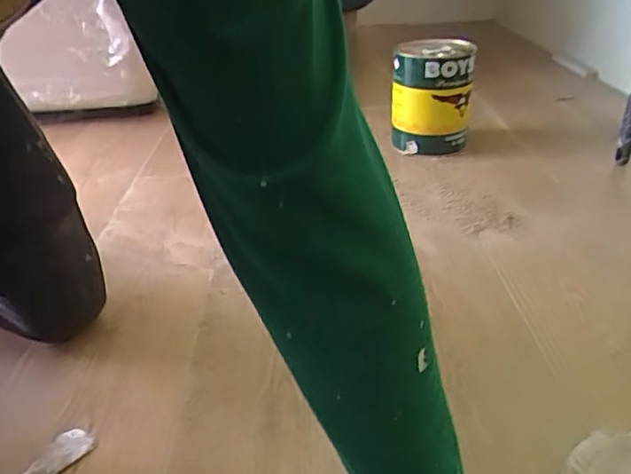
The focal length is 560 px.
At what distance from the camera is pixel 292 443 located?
1.743 feet

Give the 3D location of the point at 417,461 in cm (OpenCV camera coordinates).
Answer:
(6.3, 13.7, 34.1)

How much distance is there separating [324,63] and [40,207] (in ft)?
1.451

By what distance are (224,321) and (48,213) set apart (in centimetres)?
23.9

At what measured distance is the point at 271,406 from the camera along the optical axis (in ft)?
1.872

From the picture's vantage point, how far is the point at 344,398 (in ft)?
1.068

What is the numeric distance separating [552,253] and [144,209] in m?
0.676

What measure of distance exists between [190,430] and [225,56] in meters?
0.415

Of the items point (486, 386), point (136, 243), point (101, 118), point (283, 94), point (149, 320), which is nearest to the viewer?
point (283, 94)

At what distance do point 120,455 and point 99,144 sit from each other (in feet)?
2.819

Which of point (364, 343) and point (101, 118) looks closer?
point (364, 343)

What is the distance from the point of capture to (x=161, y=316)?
0.732 meters

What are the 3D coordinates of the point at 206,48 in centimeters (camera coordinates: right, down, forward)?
(-5.2, -9.0, 26.5)

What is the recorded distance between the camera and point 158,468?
521 millimetres

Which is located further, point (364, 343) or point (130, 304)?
point (130, 304)

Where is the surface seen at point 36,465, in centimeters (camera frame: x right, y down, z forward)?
(-26.2, 21.5, 52.2)

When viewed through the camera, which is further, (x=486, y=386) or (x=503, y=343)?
(x=503, y=343)

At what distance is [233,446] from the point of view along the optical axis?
539 millimetres

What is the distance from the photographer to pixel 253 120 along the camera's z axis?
268 mm

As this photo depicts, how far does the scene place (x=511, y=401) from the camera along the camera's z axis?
0.557 m

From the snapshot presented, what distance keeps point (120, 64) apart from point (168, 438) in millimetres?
1042

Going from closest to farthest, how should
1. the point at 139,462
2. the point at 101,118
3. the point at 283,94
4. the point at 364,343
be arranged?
the point at 283,94 < the point at 364,343 < the point at 139,462 < the point at 101,118

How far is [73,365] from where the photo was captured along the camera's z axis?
2.124 ft
